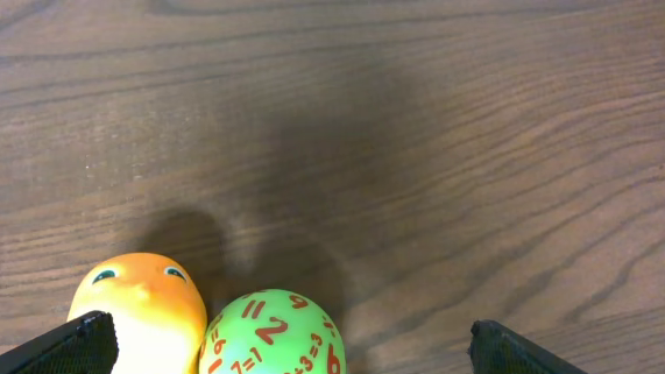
To bring the fingertips to the green numbered ball, the gripper must move 0.7 centimeters left, 4.0 centimeters down and 3.9 centimeters forward.
From the end effector fingertips to the yellow duck it is 8.7 centimeters.
